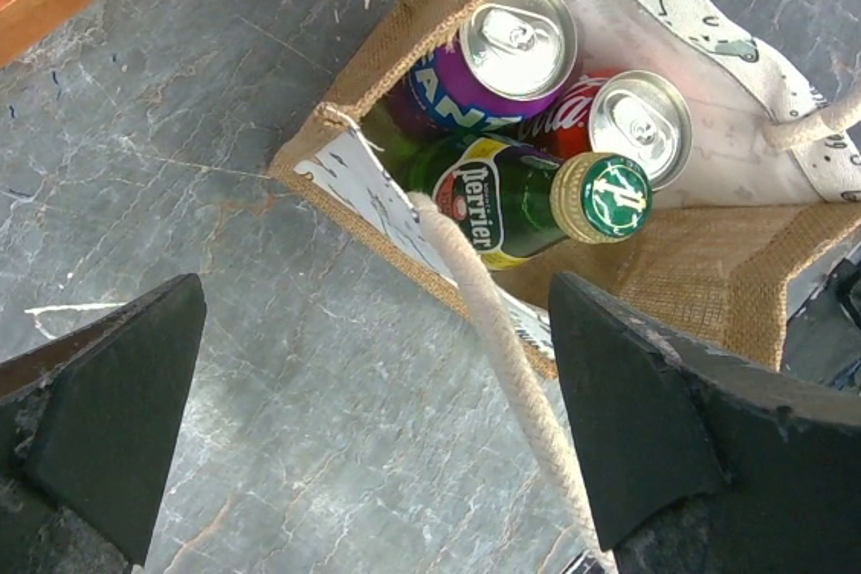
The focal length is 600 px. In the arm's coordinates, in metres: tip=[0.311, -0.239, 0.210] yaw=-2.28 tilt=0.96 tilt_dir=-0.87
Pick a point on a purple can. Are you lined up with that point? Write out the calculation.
Purple can: at (501, 55)
Going straight down, the gripper lands at: (302, 261)
Error right in the image ≈ 0.071 m
Error up in the image ≈ 0.087 m
Image right, in the arm's axes = (cos(yaw), sin(yaw)) = (cos(-2.28), sin(-2.28)) = (-0.651, -0.759)
Image up, in the arm's axes = (-sin(yaw), cos(yaw)) = (0.759, -0.651)
Move = error right × image right + error up × image up = 0.071 × (-0.651, -0.759) + 0.087 × (0.759, -0.651) = (0.020, -0.111) m
New position = tip + move = (0.311, -0.239) + (0.020, -0.111) = (0.331, -0.350) m
Distance to move = √(0.020² + (-0.111)²) = 0.113 m
Lined up (within 0.02 m)? 0.113 ≥ 0.02, so no
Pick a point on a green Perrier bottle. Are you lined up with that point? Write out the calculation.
Green Perrier bottle: at (518, 200)
Going straight down, the gripper lands at: (302, 261)
Error right in the image ≈ 0.064 m
Error up in the image ≈ 0.025 m
Image right, in the arm's axes = (cos(yaw), sin(yaw)) = (cos(-2.28), sin(-2.28)) = (-0.651, -0.759)
Image up, in the arm's axes = (-sin(yaw), cos(yaw)) = (0.759, -0.651)
Move = error right × image right + error up × image up = 0.064 × (-0.651, -0.759) + 0.025 × (0.759, -0.651) = (-0.023, -0.065) m
New position = tip + move = (0.311, -0.239) + (-0.023, -0.065) = (0.288, -0.304) m
Distance to move = √((-0.023)² + (-0.065)²) = 0.069 m
Lined up (within 0.02 m)? 0.069 ≥ 0.02, so no
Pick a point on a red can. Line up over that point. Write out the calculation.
Red can: at (638, 124)
Going straight down, the gripper lands at: (302, 261)
Error right in the image ≈ 0.137 m
Error up in the image ≈ 0.061 m
Image right, in the arm's axes = (cos(yaw), sin(yaw)) = (cos(-2.28), sin(-2.28)) = (-0.651, -0.759)
Image up, in the arm's axes = (-sin(yaw), cos(yaw)) = (0.759, -0.651)
Move = error right × image right + error up × image up = 0.137 × (-0.651, -0.759) + 0.061 × (0.759, -0.651) = (-0.043, -0.144) m
New position = tip + move = (0.311, -0.239) + (-0.043, -0.144) = (0.268, -0.383) m
Distance to move = √((-0.043)² + (-0.144)²) = 0.150 m
Lined up before moving (within 0.02 m)? 0.150 ≥ 0.02, so no
